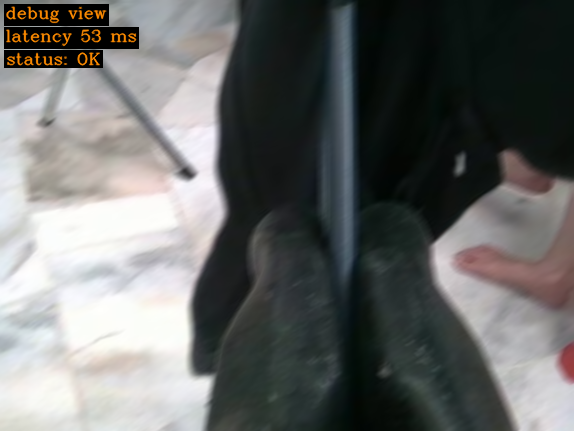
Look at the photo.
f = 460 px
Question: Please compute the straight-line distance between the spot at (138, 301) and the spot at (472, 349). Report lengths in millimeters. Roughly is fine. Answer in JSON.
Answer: {"estimate_mm": 869}

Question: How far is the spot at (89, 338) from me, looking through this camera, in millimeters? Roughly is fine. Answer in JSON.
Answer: {"estimate_mm": 813}

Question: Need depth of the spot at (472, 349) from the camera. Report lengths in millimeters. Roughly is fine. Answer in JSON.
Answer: {"estimate_mm": 58}

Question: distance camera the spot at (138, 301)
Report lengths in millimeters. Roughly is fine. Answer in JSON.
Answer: {"estimate_mm": 860}

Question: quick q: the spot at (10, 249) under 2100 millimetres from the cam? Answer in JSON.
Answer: {"estimate": true}

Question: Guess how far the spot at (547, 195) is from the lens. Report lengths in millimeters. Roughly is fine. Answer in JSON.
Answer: {"estimate_mm": 1076}

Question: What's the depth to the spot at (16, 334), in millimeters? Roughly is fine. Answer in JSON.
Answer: {"estimate_mm": 810}

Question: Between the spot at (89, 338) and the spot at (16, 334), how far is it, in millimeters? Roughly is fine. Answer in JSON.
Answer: {"estimate_mm": 128}

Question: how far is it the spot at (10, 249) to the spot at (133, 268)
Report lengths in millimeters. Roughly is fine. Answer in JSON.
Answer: {"estimate_mm": 250}

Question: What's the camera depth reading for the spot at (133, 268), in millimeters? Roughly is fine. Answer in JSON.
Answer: {"estimate_mm": 899}

